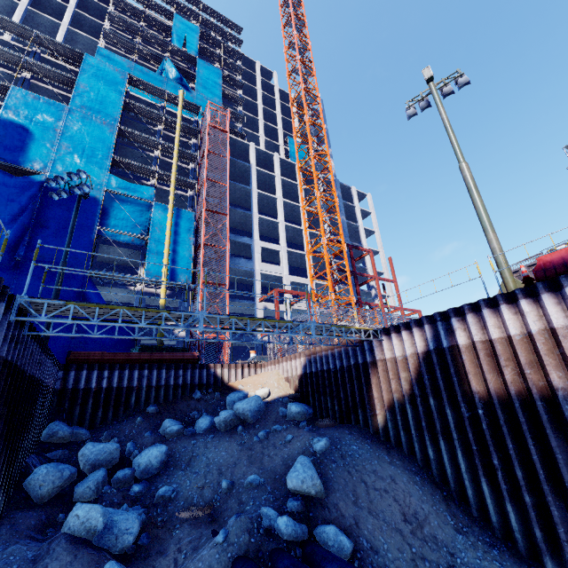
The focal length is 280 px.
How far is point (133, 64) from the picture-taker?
37250mm

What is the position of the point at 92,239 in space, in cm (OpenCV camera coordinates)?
(-1576, -369, 2341)

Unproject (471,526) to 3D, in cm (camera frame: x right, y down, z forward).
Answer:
(534, 690, 808)

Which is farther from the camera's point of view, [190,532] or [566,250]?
[190,532]

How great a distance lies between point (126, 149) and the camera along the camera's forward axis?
30.6m

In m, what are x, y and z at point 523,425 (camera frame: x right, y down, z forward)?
(6.46, 3.83, 7.68)

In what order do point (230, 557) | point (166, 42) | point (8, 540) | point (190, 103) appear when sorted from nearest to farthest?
point (230, 557) → point (8, 540) → point (190, 103) → point (166, 42)

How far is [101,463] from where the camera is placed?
11.5m

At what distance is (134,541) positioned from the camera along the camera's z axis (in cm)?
845

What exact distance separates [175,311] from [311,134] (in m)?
30.7

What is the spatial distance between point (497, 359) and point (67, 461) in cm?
1666

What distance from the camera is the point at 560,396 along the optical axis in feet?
23.4

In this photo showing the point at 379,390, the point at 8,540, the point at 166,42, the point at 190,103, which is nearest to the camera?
the point at 8,540

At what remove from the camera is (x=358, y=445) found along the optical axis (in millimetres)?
11086

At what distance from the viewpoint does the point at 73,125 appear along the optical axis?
85.1ft

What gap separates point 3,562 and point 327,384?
1185 cm

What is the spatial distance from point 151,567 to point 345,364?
960cm

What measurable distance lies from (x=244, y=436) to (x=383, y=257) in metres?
41.0

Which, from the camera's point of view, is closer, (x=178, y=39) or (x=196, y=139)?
(x=196, y=139)

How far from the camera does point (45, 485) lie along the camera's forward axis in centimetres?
925

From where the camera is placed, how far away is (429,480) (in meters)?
9.36

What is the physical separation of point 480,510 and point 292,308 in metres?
26.7

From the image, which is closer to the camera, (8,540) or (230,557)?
(230,557)
